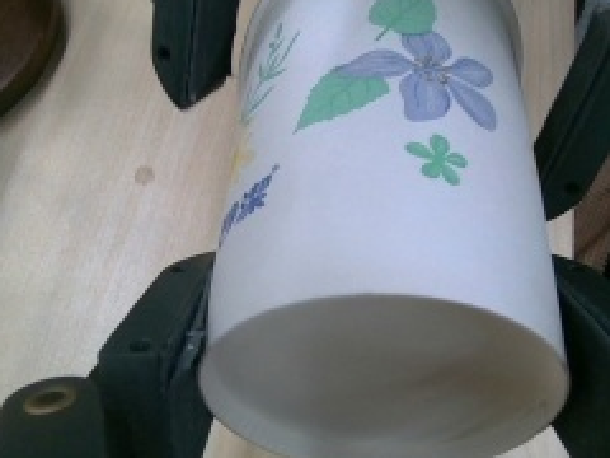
Prompt: Is the surface at column 402, row 423 farther from the camera than the surface at column 80, row 309?
Response: No.

Prompt: I want to know how far the surface at column 481, row 110 is from the camera. (in mm) Roughly is fine. Spell it out.
Response: Seventy-seven millimetres.

Prompt: Tell me the distance between the surface at column 524, row 298 and the spot near column 379, row 194. (in mm) Roughly is fine. Spell it out.
Response: Twenty-one millimetres.

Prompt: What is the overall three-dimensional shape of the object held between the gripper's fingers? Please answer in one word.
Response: Cylindrical

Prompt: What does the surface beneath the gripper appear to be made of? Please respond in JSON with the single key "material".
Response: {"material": "wood"}

Prompt: how far the surface at column 235, row 250 from the surface at column 481, row 110
(in mm) Roughly is fine. Spell it out.
Response: Thirty-nine millimetres.

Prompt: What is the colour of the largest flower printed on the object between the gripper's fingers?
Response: Bluish purple

